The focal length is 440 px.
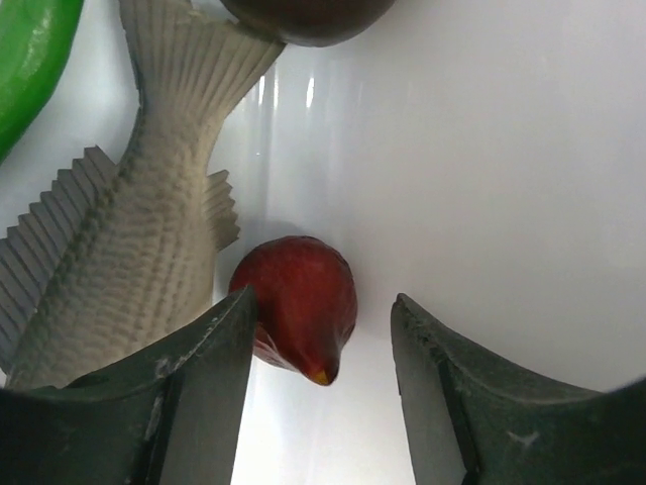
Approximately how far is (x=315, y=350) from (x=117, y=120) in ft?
0.312

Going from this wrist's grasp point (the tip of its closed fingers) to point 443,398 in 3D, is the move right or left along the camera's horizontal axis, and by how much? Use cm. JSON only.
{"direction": "right", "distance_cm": 2.2}

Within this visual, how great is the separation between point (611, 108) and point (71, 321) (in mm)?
243

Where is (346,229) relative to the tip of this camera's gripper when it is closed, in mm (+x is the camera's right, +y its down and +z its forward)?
(10, -25, 34)

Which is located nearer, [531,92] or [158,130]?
[158,130]

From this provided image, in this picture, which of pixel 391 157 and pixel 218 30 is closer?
pixel 218 30

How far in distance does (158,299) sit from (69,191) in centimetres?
4.2

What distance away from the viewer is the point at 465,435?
2.63 inches

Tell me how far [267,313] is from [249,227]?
0.045 meters

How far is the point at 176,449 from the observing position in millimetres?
77

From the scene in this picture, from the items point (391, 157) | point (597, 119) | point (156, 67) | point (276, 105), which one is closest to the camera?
point (156, 67)

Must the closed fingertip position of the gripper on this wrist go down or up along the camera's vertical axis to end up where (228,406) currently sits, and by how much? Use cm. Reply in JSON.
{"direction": "down", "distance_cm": 2.3}

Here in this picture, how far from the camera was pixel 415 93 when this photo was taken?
17.6 cm

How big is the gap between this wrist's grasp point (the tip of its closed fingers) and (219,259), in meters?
0.045

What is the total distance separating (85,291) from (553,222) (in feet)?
0.665

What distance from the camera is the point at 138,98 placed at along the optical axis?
5.11 inches

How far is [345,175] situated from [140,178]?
0.077 m

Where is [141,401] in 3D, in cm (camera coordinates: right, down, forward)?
(-2.6, 2.3, 6.3)

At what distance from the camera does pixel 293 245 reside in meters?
0.142

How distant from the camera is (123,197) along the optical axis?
13.0 cm

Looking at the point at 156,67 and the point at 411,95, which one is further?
the point at 411,95

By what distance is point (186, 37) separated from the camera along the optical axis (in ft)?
0.425

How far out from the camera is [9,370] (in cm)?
14.0

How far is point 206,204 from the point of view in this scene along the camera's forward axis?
0.457ft

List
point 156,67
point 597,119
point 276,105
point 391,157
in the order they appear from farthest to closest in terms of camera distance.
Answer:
point 597,119
point 391,157
point 276,105
point 156,67

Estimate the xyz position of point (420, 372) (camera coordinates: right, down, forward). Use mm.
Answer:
(23, 30, 100)

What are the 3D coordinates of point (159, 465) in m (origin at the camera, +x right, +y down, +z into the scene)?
(-0.026, 0.036, 0.069)
